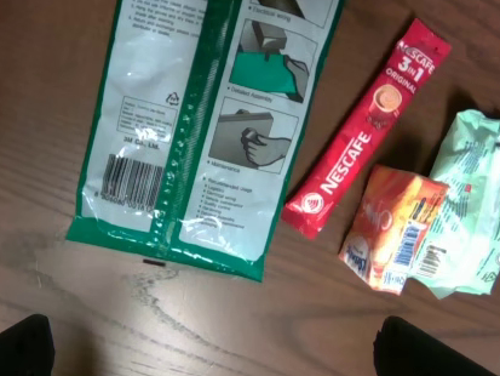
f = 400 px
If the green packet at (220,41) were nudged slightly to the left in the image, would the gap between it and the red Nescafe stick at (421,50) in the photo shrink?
no

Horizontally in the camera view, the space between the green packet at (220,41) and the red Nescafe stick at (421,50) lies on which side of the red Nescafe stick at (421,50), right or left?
left

